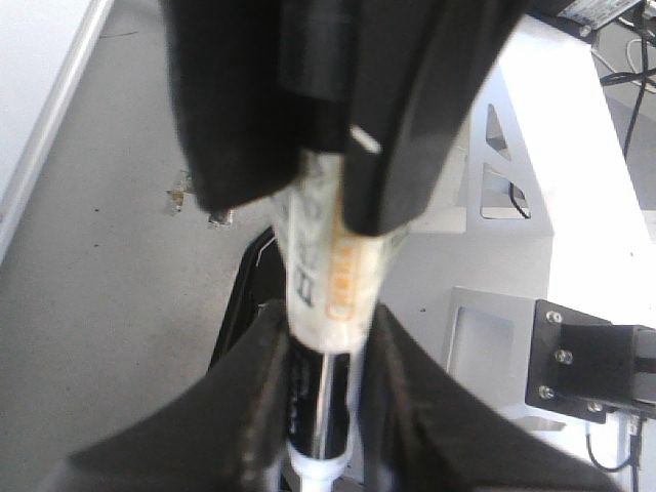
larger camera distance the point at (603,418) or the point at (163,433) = point at (603,418)
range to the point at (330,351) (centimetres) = 9.4
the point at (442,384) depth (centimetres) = 8.5
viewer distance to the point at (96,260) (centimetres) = 97.6
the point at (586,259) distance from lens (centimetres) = 50.7
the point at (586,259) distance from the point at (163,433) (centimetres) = 52.3
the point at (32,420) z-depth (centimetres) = 88.2
